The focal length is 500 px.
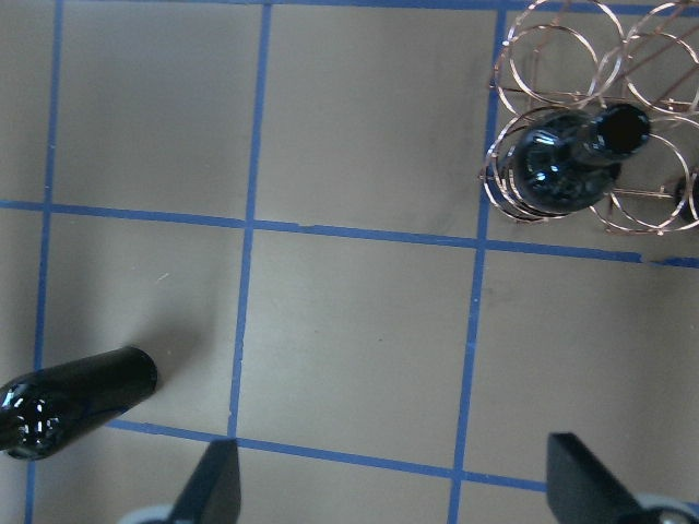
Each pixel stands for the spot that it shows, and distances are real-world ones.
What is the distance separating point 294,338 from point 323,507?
18.4 centimetres

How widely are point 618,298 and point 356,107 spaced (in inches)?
12.78

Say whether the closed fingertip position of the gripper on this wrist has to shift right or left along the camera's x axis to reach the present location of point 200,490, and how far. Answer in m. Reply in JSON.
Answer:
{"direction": "left", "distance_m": 0.047}

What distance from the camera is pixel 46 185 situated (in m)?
0.57

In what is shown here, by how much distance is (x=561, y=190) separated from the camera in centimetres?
33.6

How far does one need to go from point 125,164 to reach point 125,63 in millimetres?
110

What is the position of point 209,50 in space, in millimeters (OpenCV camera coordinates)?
(-158, -224, 542)

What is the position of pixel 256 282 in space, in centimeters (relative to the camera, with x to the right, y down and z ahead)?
(-10.8, 2.5, 54.4)

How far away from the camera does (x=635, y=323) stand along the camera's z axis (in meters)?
0.49

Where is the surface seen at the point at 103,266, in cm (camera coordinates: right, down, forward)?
(-28.5, 0.9, 56.8)

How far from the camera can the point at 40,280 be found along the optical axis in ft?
1.90

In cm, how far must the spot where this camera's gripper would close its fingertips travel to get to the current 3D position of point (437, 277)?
36.8

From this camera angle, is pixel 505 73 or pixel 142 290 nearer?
pixel 505 73

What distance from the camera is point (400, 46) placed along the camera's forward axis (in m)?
0.52

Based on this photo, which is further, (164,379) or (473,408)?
(164,379)

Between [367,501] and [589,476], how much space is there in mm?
466

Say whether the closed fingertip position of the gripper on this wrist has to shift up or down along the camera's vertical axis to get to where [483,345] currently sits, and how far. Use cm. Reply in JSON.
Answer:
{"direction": "down", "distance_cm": 2.9}

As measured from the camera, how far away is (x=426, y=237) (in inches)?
20.39

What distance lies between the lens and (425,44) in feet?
1.68

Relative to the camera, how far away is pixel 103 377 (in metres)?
0.48

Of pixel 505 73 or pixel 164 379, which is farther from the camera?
pixel 164 379

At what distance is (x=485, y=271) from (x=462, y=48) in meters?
0.23

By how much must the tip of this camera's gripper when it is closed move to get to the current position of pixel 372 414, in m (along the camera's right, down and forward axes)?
(0.007, 0.104, 0.372)

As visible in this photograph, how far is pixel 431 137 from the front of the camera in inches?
20.23

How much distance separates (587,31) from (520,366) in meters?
0.34
